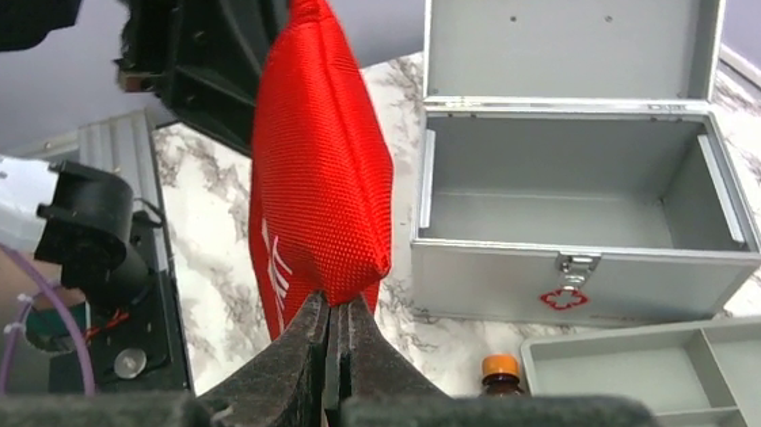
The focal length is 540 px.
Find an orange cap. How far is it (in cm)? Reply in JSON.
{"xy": [499, 363], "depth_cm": 42.6}
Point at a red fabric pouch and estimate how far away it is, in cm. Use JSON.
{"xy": [322, 170], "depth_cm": 14.0}
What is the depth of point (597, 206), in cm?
55.0
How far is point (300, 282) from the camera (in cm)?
14.9
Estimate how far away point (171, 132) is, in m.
0.695
